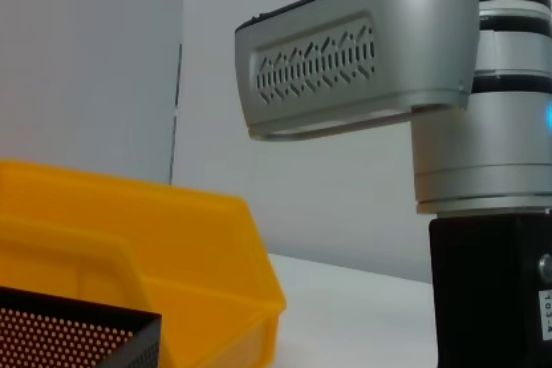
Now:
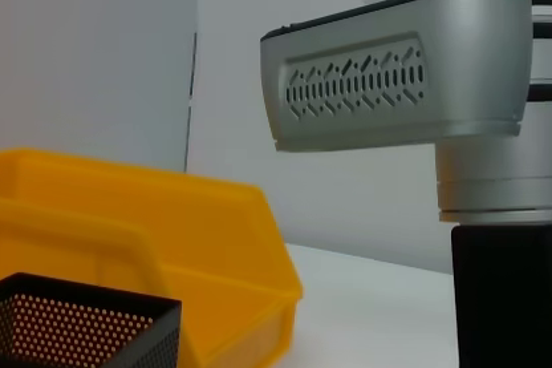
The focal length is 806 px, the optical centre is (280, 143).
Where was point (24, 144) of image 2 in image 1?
[7, 156]
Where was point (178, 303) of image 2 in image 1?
[158, 316]
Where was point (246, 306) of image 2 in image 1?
[229, 318]
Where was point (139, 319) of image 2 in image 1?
[119, 333]
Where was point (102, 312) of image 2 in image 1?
[82, 326]
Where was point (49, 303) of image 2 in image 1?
[29, 317]
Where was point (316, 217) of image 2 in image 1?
[301, 228]
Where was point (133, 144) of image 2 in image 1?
[117, 155]
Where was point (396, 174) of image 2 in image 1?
[380, 185]
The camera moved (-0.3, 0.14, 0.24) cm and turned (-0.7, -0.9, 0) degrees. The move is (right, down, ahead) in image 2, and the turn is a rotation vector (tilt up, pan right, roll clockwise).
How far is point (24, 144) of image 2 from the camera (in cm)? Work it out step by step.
Same point in image 1: (7, 156)
Lens distortion: small
Without the rotation = (7, 156) rotated by (0.7, 0.9, 0) degrees = (21, 146)
Shift in x = 21 - 24 = -3 px, too small to triangulate
Depth ≈ 64.3 cm
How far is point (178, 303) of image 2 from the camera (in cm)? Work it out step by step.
Same point in image 1: (158, 316)
Lens distortion: small
Without the rotation = (158, 316) rotated by (0.7, 0.9, 0) degrees = (171, 305)
Shift in x = 171 - 178 = -7 px, too small to triangulate
Depth ≈ 30.7 cm
